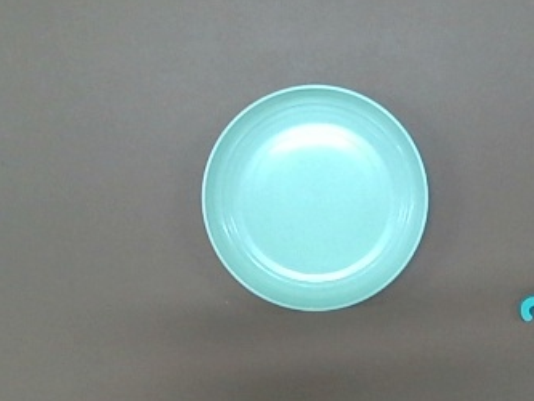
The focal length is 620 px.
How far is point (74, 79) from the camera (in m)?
0.556
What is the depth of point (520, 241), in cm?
56.6
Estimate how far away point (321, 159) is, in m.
0.555
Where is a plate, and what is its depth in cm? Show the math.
Pixel: (313, 188)
Edge pixels: (202, 198), (427, 198)
Size in the image = 427 - 202 = 225 px
Actual size ≈ 19.6 cm
Distance from the camera = focal length * actual size / size in the image = 620 * 19.6 / 225 = 54.0 cm
